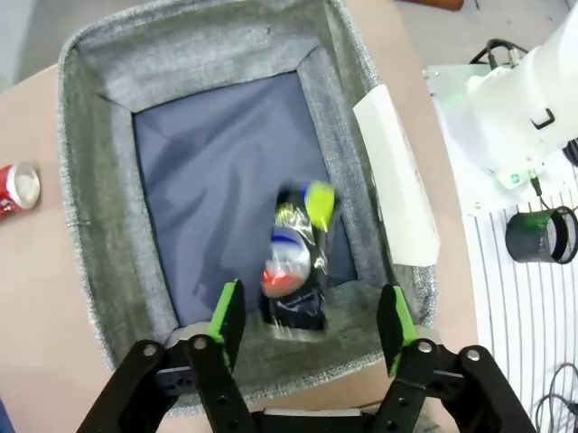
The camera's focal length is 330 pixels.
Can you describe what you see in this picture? A grey fabric bin with a dark lining sits on a tan surface, with a blurry black package and something yellow-green near my gripper fingers, a white object on the bin's rim, a red can to the left and a black cup-like object to the right.
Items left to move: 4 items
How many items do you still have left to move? I have 4 items left to move.
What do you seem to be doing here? I seem to be picking up a dark package from the fabric bin or placing it there.
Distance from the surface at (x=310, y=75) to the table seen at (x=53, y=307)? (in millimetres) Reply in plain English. Best guess: 357 mm.
